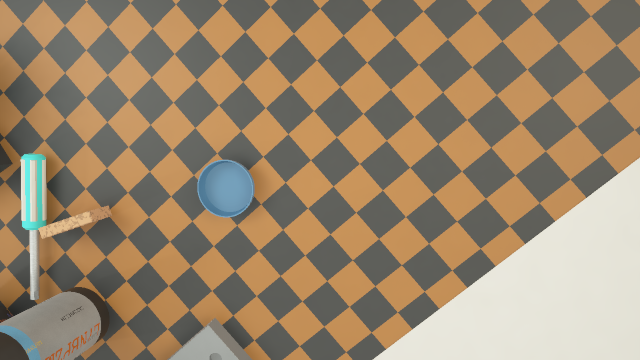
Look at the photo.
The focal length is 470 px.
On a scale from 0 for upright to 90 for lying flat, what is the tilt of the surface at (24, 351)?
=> around 1°
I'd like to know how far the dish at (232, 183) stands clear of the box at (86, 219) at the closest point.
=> around 4.1 inches
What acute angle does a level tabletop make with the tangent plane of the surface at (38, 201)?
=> around 65°
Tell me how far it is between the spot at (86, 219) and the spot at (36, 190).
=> around 2.8 inches
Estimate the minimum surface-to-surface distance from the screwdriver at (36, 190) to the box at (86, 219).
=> around 0.4 inches
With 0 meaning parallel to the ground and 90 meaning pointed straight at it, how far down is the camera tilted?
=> around 80°
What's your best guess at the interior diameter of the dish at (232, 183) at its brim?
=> around 2.1 inches
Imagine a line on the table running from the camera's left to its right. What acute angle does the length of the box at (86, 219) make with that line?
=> around 19°
